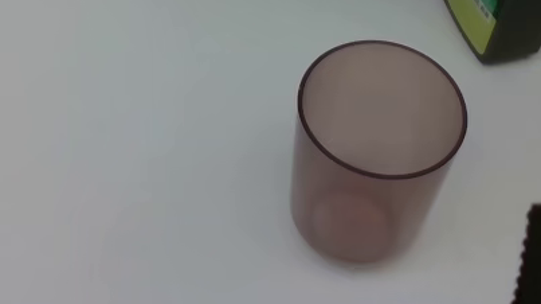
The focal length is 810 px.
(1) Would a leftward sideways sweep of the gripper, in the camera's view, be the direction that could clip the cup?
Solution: no
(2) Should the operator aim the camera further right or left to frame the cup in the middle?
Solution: right
